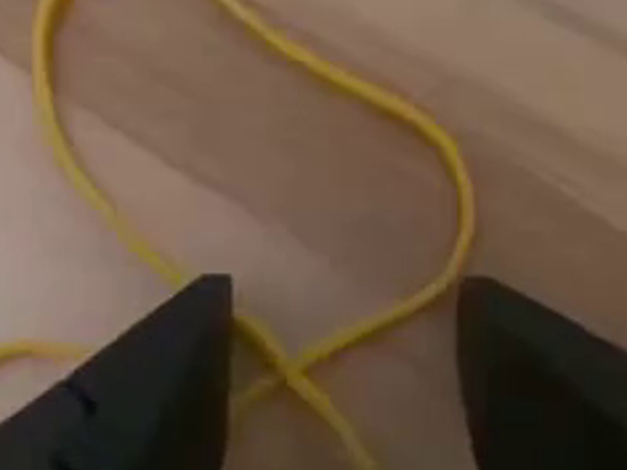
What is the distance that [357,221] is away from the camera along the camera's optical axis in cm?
11.4

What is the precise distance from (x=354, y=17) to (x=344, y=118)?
0.050 ft

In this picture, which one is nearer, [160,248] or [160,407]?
[160,407]

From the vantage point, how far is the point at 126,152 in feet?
0.380

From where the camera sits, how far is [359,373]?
110 mm

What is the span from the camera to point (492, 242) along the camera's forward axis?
11.3 centimetres

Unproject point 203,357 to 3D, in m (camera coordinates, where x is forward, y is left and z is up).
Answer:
(0.090, 0.012, -0.013)

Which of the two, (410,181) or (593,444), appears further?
(410,181)

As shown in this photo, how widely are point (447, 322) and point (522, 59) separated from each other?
0.038 meters

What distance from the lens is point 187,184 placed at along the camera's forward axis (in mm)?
115

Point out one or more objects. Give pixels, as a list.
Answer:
- yellow rubber band [237,184]

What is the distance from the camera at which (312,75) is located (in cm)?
11.8

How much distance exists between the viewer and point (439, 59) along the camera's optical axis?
0.119m

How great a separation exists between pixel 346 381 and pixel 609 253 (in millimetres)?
38

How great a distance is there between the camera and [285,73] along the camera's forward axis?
0.118m

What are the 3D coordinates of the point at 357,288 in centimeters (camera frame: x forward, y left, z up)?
(11.2, -0.6, -0.7)

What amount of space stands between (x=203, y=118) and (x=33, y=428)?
6.0 cm
